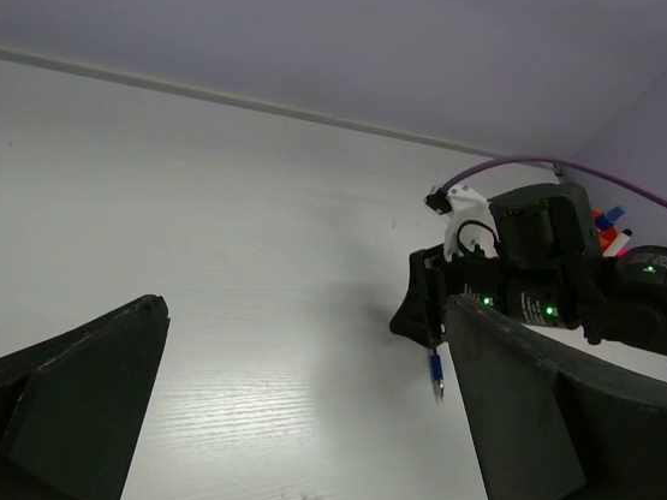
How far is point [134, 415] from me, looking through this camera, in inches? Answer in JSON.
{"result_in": 4.9}
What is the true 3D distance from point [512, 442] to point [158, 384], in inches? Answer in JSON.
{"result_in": 14.3}
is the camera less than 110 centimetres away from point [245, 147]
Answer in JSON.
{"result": true}
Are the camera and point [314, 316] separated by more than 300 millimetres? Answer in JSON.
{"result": true}
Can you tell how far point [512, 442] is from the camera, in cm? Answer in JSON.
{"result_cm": 10.0}
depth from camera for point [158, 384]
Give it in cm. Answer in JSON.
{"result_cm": 40.1}
